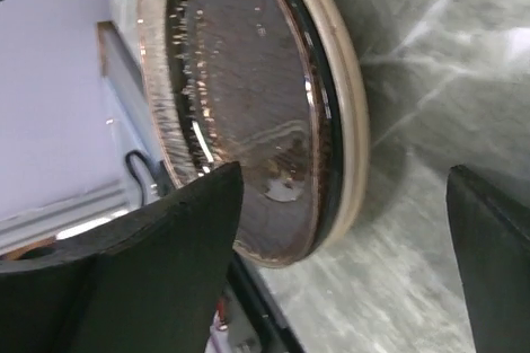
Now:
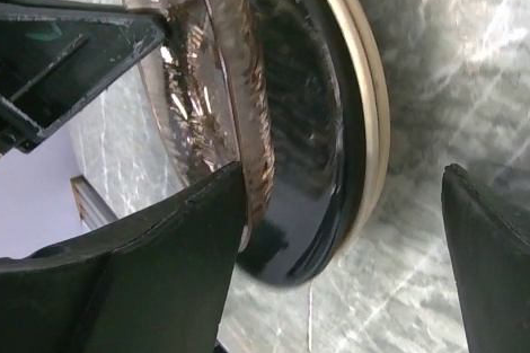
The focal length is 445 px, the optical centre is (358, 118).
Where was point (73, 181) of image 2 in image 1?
[100, 26]
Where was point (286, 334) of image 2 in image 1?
out of view
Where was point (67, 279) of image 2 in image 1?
on the gripper
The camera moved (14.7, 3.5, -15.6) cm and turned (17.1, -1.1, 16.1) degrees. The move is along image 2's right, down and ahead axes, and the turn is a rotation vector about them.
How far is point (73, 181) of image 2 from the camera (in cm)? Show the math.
Match in image 1: (100, 26)
Lens distortion: small
Without the rotation = (100, 26) rotated by (-17.1, 1.1, -16.1) degrees = (113, 232)
Disparity in y = 232 - 181 = 51 px
Pixels from centre = 232 - 118 = 114 px
Depth = (focal length * move down - pixels from centre * move ahead) / disparity = (445 * 3.5 - 114 * (-15.6)) / 51 = (1557.5 - (-1778.4)) / 51 = 3335.9 / 51 = 65.4 cm
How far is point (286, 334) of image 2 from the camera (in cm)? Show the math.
Match in image 1: out of view, so can't triangulate
Depth by eye ≈ 29.2 cm
